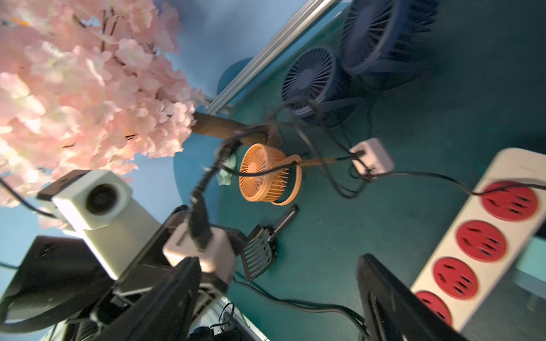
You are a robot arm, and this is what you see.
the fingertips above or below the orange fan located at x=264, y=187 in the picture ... below
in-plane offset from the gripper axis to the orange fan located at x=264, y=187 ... left: 2.5cm / down: 14.5cm
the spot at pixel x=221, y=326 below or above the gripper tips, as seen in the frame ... below
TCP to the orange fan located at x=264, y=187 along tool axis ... 28.6cm
